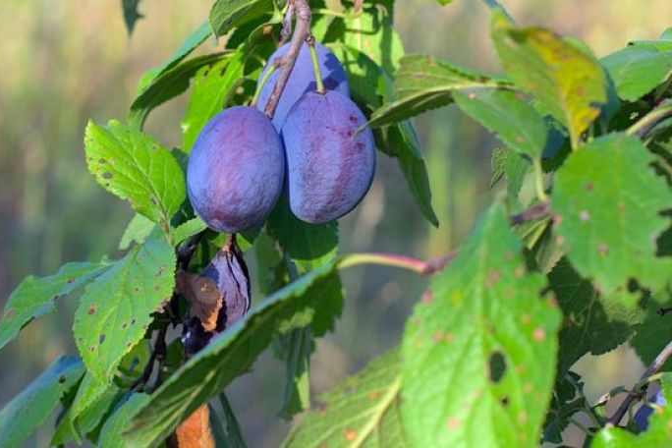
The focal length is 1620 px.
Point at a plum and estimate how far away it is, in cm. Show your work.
Position in the image: (326, 156)
Endpoints: (324, 222), (328, 91)
Span in pixels = sqrt((328 - 324)^2 + (222 - 91)^2) = 131 px
Physical span: about 3.8 cm
Depth = focal length * physical span / span in pixels = 1620 * 3.8 / 131 = 47.0 cm
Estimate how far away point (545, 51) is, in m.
0.393
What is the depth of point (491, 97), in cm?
41.9
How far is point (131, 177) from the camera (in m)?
0.505
